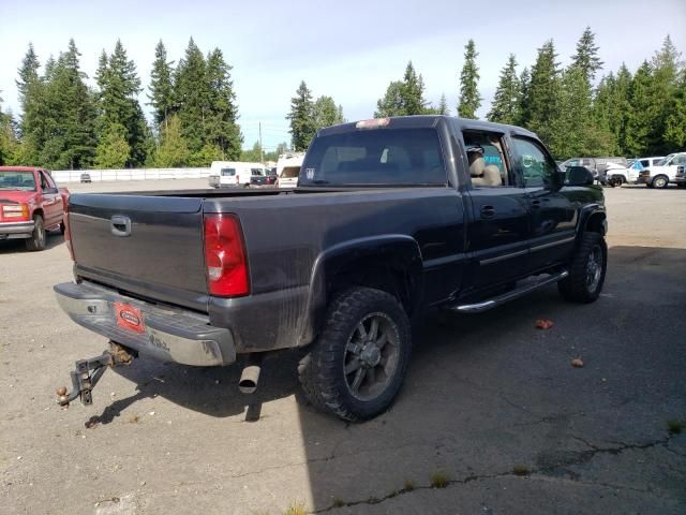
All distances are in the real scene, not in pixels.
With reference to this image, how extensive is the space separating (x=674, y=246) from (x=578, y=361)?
7600 mm

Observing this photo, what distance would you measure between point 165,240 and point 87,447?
4.61ft

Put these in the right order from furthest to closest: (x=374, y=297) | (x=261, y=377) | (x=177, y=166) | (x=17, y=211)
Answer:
(x=177, y=166) → (x=17, y=211) → (x=261, y=377) → (x=374, y=297)

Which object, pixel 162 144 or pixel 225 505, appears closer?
pixel 225 505

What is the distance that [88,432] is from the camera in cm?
335

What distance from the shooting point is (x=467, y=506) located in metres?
2.55

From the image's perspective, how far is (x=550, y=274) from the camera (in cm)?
566

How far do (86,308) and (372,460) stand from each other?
2.02 meters

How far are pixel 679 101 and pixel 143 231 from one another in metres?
58.5

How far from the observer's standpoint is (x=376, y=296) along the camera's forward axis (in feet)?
11.0

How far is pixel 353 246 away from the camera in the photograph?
3.12m

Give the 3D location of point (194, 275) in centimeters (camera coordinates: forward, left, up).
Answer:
(275, 78, -9)

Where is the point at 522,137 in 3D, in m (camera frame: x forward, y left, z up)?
(5.12, -1.75, 1.17)

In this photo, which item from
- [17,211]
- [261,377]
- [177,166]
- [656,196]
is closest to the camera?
[261,377]

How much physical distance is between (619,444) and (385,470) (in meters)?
1.42

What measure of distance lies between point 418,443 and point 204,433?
1348mm

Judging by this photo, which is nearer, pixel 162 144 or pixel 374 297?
pixel 374 297

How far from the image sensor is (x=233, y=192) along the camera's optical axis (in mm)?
4812

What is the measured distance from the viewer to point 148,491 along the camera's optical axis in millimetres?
2742

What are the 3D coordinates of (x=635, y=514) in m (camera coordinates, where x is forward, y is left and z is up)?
(2.47, -1.37, -1.21)

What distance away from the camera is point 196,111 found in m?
76.6

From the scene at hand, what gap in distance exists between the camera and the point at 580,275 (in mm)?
5898
